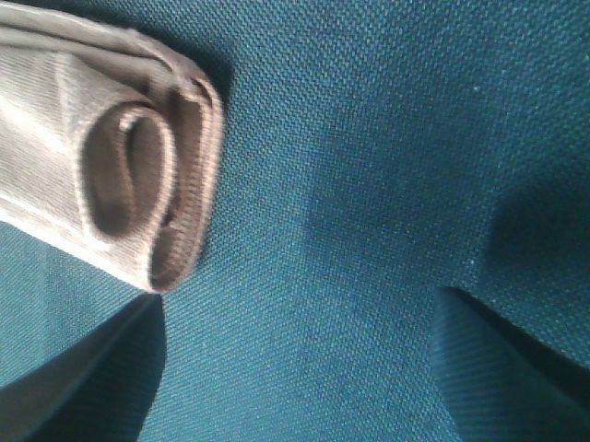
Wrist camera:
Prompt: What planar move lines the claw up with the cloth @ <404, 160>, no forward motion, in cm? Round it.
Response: right by 3; up by 3

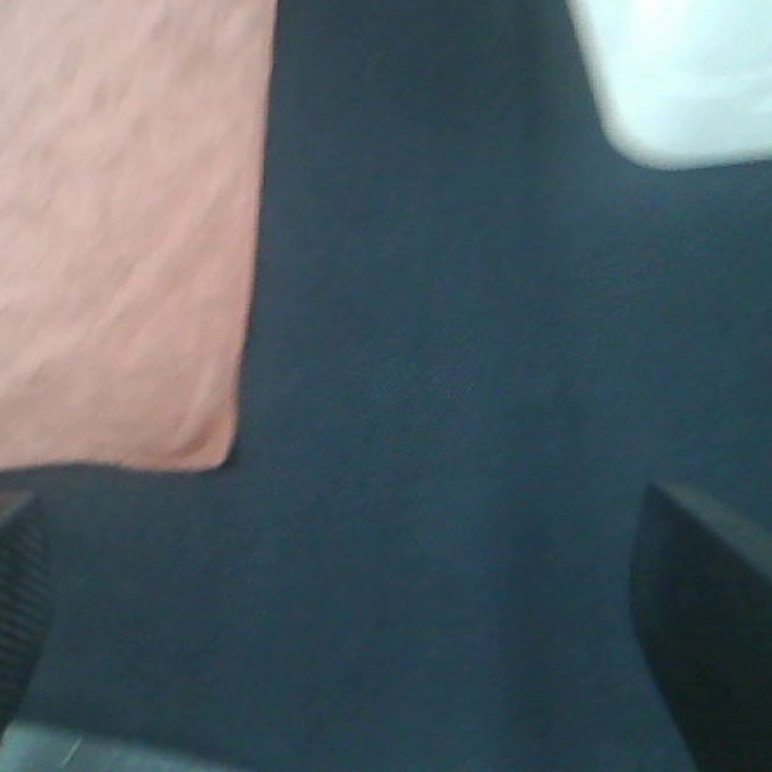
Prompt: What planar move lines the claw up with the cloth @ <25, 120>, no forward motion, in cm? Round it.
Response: left by 16; up by 1

